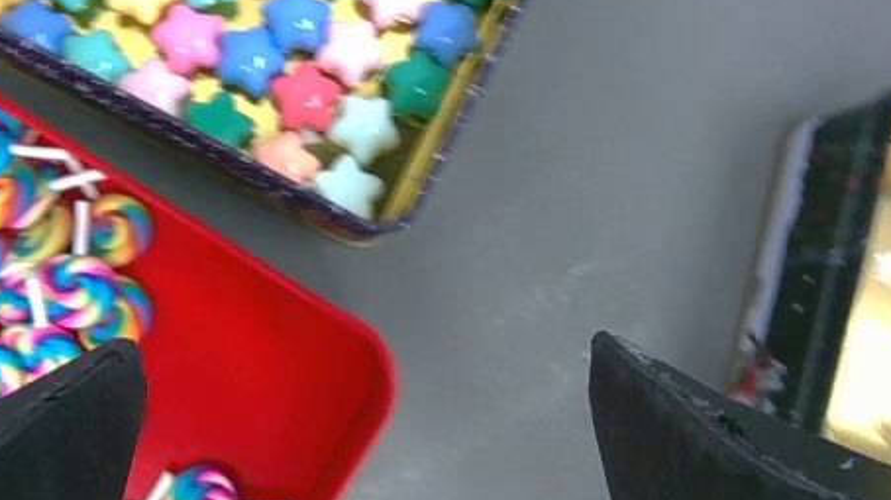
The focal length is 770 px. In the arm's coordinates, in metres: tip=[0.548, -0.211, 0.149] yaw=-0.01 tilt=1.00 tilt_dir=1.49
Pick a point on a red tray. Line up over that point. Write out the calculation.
Red tray: pixel (271, 383)
Going straight down, the gripper lands at: (330, 357)
Gap right in the picture ≈ -0.020 m
Gap up in the picture ≈ -0.008 m
Picture right, in the arm's axes = (cos(yaw), sin(yaw)) = (cos(-0.01), sin(-0.01)) = (1.000, -0.010)
Picture up, in the arm's axes = (-sin(yaw), cos(yaw)) = (0.010, 1.000)
Move = gap right · picture right + gap up · picture up = -0.020 · (1.000, -0.010) + (-0.008) · (0.010, 1.000) = (-0.020, -0.008) m
Goal = tip + move = (0.548, -0.211) + (-0.020, -0.008) = (0.528, -0.219) m
Length of the move = √((-0.020)² + (-0.008)²) = 0.022 m
Lined up already (within 0.02 m)? 0.022 ≥ 0.02, so no
